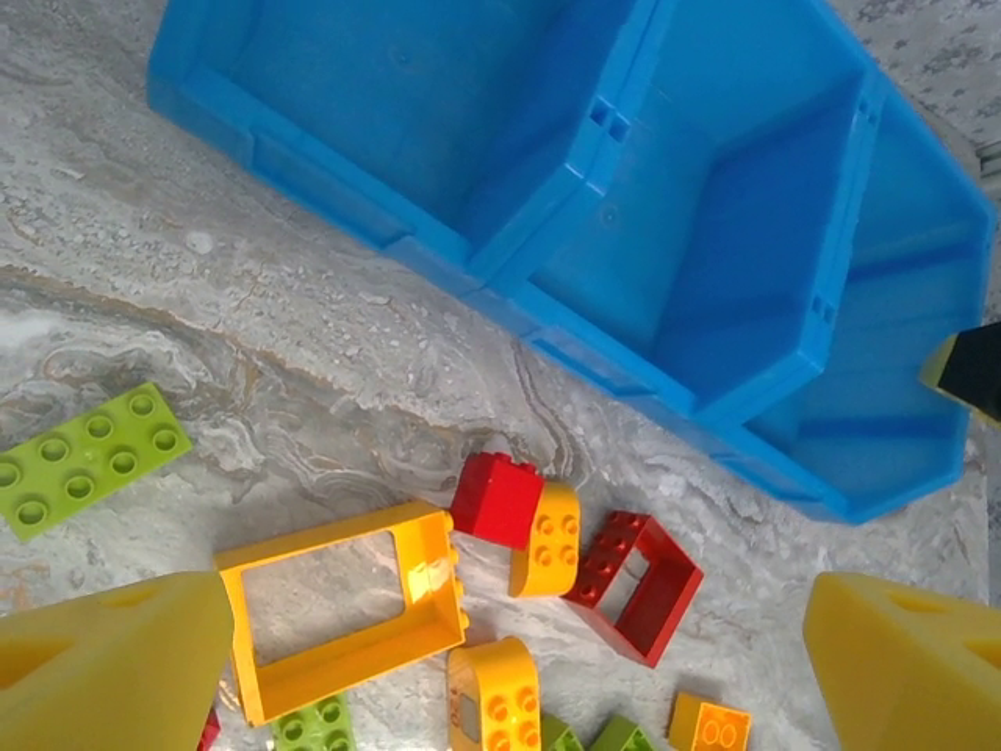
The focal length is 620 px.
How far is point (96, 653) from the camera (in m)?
0.066
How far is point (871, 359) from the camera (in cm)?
42.5
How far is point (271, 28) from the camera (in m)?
0.292
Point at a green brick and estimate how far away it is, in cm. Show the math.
Location: (86, 457)
Endpoints: (64, 422), (106, 496)
Apparent size = sqrt((106 - 64)**2 + (496 - 422)**2) = 85 px
Physical size ~ 3.1 cm
Depth = focal length * physical size / apparent size = 620 * 3.1 / 85 = 22.6 cm
